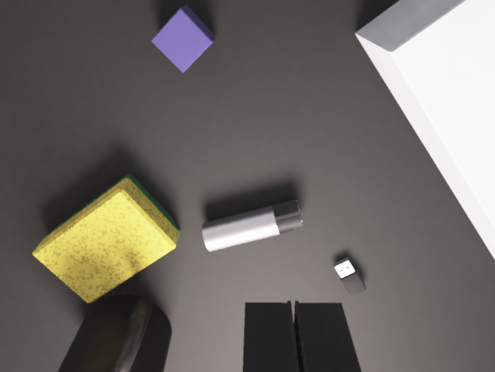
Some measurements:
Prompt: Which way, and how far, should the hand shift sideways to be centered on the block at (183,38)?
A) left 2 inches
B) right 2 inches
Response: A)

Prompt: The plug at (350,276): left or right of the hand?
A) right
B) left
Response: A)

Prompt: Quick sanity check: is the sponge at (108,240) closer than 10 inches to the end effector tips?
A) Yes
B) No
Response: A)

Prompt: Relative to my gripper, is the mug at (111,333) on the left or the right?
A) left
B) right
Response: A)

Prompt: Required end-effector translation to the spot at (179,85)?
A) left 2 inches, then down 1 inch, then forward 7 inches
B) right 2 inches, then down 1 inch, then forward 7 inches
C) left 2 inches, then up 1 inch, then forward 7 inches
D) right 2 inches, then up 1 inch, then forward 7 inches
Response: C)

